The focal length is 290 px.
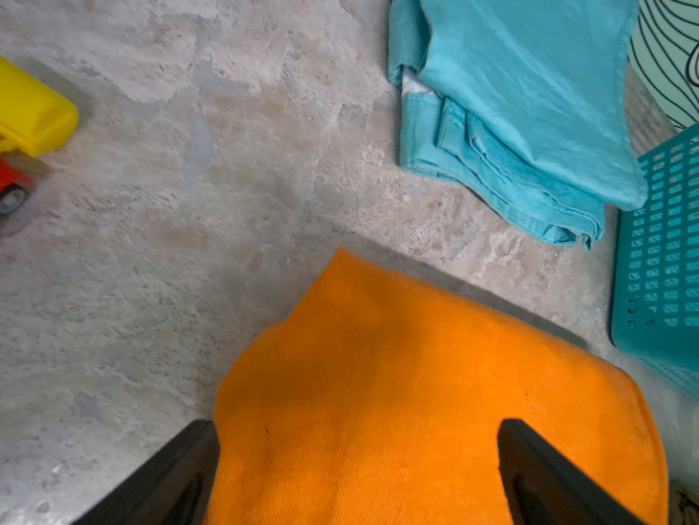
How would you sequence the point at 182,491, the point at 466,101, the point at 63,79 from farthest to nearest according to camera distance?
the point at 466,101 > the point at 63,79 > the point at 182,491

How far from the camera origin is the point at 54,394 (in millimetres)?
107

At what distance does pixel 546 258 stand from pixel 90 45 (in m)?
0.300

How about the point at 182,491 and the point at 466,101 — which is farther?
the point at 466,101

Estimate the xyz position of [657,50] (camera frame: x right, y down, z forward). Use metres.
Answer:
(0.405, -0.260, 0.373)

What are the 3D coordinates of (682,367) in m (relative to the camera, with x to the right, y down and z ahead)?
(0.259, 0.076, 0.218)

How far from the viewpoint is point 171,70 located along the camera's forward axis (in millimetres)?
135

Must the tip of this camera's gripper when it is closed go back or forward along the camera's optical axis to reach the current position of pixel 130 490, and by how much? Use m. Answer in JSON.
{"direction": "back", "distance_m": 0.028}

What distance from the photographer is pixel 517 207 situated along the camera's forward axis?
202mm

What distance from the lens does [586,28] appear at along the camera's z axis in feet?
0.792

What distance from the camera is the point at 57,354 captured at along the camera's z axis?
0.358ft

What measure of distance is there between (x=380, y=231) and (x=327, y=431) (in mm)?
99

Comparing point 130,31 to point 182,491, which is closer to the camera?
point 182,491

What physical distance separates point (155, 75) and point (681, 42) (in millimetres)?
587

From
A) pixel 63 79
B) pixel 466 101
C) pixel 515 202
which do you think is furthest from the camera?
pixel 515 202

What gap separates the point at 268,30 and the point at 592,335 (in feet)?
1.063

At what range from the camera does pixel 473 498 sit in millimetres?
146

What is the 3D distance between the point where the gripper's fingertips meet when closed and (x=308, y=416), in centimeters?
3.3

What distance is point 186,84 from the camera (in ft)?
0.449

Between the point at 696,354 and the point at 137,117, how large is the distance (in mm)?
369

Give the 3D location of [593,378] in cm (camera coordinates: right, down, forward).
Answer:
(16.8, 7.5, 19.5)

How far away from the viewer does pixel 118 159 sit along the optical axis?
4.84 inches

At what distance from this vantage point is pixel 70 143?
11.7 centimetres

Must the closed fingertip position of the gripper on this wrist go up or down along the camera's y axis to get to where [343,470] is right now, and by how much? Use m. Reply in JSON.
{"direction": "down", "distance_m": 0.029}

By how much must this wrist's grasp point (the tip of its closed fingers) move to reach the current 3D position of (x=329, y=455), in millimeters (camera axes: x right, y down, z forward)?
(-11, 23, 25)
